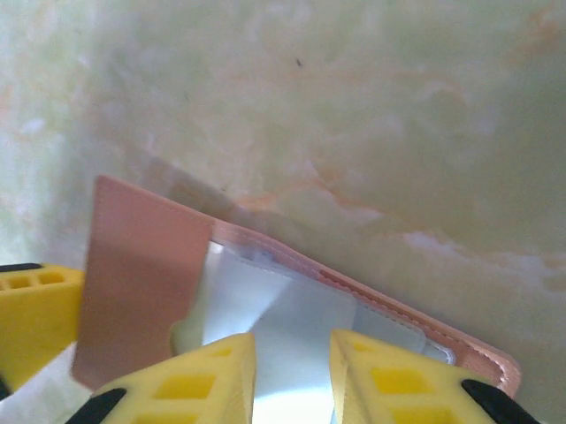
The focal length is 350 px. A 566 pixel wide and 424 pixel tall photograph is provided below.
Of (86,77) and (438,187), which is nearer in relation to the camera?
(438,187)

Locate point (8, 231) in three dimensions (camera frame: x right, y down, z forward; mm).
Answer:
(-192, 13, 236)

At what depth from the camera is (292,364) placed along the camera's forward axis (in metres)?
0.113

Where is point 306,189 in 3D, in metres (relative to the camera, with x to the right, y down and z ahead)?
(0.007, -0.008, 0.117)

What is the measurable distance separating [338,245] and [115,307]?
10.1 centimetres

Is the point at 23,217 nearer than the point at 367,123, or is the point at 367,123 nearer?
the point at 367,123

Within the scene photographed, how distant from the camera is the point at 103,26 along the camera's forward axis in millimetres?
169

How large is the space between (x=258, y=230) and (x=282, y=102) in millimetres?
46

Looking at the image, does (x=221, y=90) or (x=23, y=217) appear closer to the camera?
(x=221, y=90)

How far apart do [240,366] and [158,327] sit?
0.079 m

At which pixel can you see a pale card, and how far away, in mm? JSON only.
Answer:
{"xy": [302, 327], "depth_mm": 112}

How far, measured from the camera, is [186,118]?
14.3cm

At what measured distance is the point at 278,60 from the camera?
0.119 meters

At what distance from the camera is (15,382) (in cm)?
14.6

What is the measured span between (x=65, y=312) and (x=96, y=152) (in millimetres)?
80

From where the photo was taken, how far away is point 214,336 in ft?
0.416

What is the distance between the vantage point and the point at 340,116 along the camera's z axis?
109 millimetres

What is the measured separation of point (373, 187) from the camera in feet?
0.344
